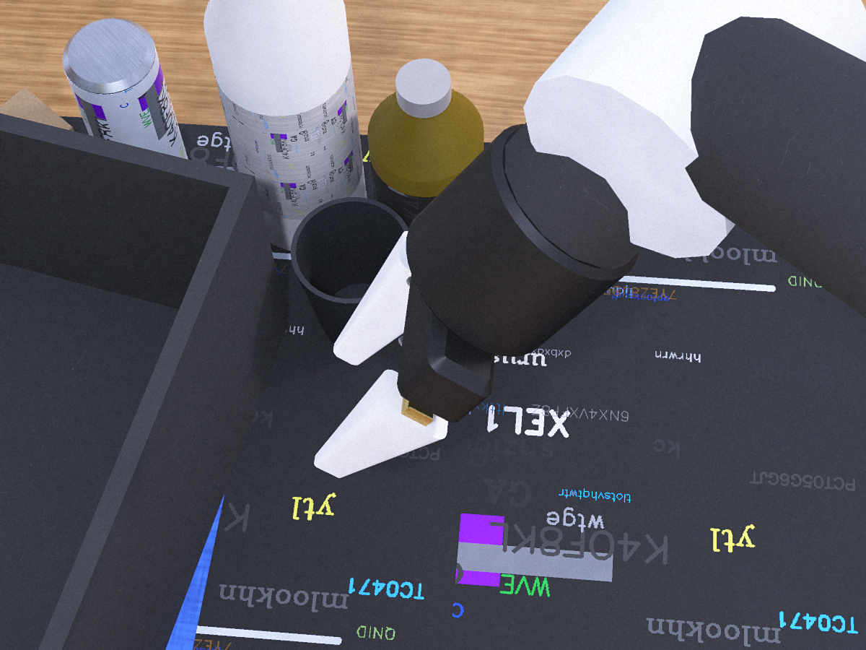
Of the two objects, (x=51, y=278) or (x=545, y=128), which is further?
(x=51, y=278)

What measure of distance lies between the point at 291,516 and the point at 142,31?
291mm

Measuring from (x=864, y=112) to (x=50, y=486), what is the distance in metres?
0.607

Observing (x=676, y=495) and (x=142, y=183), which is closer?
(x=142, y=183)

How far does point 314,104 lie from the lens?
87.1 cm

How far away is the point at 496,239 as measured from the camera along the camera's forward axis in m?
0.592

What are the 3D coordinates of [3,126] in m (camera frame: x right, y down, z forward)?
(-0.227, -0.105, 0.849)

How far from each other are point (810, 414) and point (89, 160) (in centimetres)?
43.9

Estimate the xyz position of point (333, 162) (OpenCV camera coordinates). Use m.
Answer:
(-0.057, -0.094, 0.929)

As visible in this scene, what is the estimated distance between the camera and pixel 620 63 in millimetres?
523

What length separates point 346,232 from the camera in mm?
946

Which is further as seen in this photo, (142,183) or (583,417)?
(583,417)

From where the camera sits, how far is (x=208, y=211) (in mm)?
860

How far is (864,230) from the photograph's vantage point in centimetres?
44.1

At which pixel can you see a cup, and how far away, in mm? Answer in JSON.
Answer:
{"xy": [343, 256], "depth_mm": 963}

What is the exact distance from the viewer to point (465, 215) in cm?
60.2

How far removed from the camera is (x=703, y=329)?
975mm

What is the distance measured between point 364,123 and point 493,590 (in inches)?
41.08
